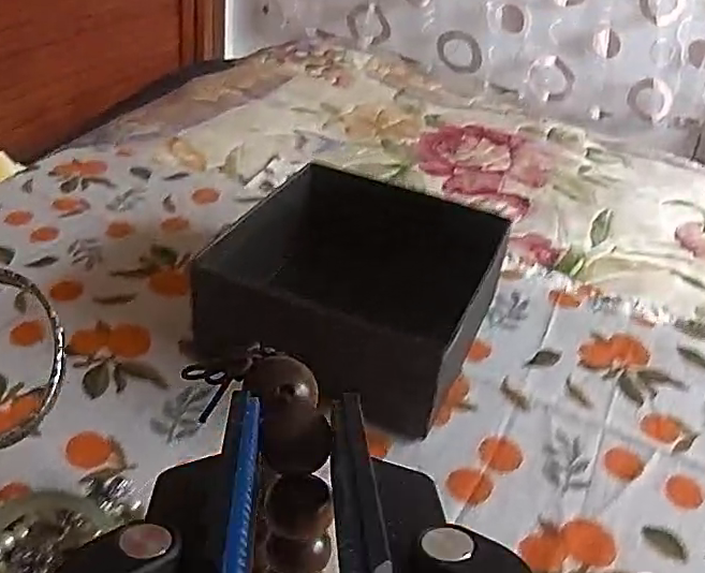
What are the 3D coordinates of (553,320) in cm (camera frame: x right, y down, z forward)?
(12.0, 2.1, 38.3)

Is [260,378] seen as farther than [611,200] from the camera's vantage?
No

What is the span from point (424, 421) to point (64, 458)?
6.40 inches

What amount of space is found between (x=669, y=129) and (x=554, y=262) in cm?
134.0

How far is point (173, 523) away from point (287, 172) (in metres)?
1.024

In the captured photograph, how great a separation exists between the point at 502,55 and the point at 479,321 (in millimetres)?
1932

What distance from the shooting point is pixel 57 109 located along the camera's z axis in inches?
43.33

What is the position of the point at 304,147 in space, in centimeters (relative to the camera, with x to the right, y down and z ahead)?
(-8.5, -24.8, 116.3)

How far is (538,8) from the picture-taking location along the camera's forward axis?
6.347ft

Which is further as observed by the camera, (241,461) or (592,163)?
(592,163)

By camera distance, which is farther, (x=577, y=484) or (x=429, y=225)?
(x=429, y=225)

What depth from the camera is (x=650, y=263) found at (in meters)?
0.967

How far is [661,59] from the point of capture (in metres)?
1.850

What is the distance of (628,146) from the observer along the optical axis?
1311 mm

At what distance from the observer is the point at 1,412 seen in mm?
287

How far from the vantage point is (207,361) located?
1.086 ft

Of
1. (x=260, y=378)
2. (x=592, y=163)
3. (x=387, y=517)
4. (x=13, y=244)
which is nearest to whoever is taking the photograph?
(x=387, y=517)

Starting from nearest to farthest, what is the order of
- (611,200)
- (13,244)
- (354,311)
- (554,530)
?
(554,530), (354,311), (13,244), (611,200)

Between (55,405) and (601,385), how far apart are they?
0.283m

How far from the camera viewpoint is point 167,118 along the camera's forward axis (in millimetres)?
1070

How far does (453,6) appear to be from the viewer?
204.4 cm

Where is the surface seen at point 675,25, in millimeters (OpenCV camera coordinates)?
(1025, -792, 1773)

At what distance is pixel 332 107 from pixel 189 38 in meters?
0.395
